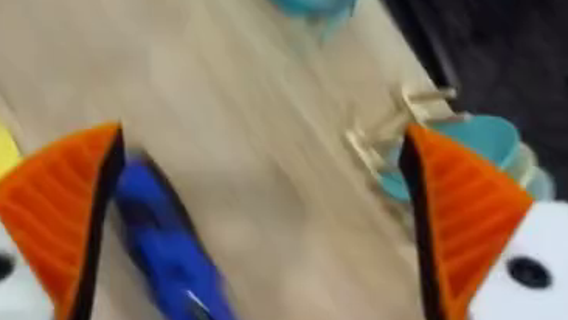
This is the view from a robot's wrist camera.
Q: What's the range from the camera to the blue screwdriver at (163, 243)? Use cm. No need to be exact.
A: 42 cm
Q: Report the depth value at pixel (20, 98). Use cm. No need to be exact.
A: 41 cm
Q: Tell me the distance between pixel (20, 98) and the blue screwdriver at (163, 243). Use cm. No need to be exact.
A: 15 cm
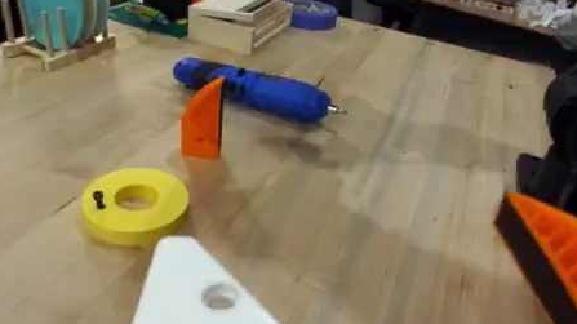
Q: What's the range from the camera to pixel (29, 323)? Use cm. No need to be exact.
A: 30 cm
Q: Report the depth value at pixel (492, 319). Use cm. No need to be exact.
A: 36 cm
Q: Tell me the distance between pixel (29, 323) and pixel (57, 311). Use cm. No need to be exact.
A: 2 cm
